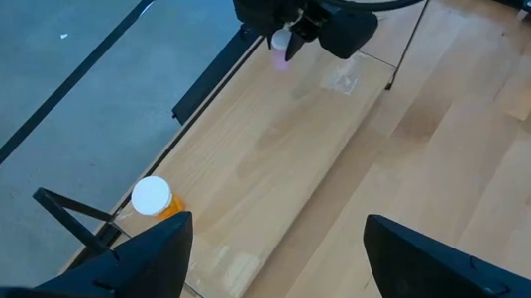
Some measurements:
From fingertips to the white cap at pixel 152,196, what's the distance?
I estimate 285 mm.

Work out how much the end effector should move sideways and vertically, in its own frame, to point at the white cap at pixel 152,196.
You'd move 123 mm left and 93 mm down.

